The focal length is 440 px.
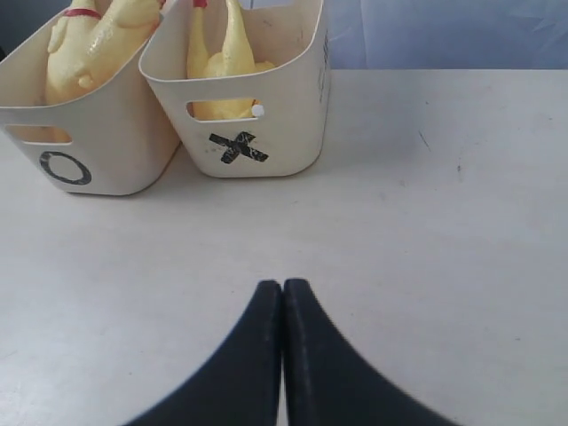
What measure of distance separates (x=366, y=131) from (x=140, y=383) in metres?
0.350

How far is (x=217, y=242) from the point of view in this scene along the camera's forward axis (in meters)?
0.449

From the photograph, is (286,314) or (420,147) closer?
(286,314)

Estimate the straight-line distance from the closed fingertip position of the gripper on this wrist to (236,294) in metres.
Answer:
0.293

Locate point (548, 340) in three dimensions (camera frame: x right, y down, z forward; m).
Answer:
(0.194, 0.106, 0.322)

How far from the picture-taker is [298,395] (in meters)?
0.071

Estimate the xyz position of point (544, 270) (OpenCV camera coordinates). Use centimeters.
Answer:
(21.2, 6.1, 35.7)

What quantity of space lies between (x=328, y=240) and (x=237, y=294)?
10.1 centimetres

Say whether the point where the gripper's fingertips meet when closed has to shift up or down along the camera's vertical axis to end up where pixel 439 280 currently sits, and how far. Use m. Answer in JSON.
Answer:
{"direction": "down", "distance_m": 0.038}

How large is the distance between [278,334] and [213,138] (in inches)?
14.73

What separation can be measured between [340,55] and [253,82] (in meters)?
0.403

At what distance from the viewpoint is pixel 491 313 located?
34.3 centimetres

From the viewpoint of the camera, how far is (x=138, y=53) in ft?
1.471

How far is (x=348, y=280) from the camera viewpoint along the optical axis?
0.388m

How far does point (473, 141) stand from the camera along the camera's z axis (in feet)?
1.534

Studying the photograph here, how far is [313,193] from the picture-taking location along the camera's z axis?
466 mm

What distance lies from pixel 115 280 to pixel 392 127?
0.345 metres

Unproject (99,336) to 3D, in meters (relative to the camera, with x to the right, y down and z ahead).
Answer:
(-0.167, 0.131, 0.406)

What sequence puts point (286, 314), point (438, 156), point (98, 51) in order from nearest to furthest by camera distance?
1. point (286, 314)
2. point (438, 156)
3. point (98, 51)

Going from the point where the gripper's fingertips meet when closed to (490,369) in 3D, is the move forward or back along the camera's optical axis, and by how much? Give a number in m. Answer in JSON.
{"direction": "forward", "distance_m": 0.197}

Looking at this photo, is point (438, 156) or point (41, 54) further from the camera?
point (41, 54)

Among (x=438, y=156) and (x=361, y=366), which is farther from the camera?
(x=438, y=156)

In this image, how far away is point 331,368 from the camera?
2.92 inches

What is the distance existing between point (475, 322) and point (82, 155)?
41.7 centimetres

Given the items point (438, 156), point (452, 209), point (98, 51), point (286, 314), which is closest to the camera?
point (286, 314)

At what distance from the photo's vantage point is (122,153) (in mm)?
479

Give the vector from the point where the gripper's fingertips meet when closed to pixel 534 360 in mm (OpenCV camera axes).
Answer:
(179, 85, 195)
